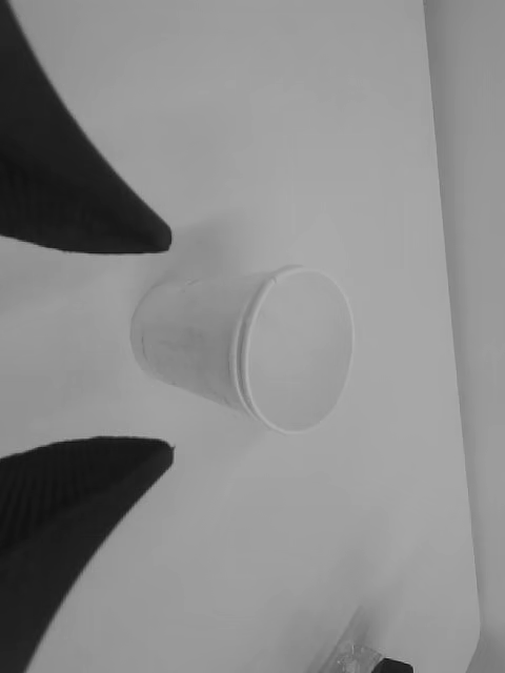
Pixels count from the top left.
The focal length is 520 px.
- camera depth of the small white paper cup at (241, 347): 0.191 m
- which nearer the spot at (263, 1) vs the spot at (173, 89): the spot at (173, 89)
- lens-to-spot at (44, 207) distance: 0.084 m
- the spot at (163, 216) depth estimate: 0.263 m
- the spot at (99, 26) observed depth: 0.229 m
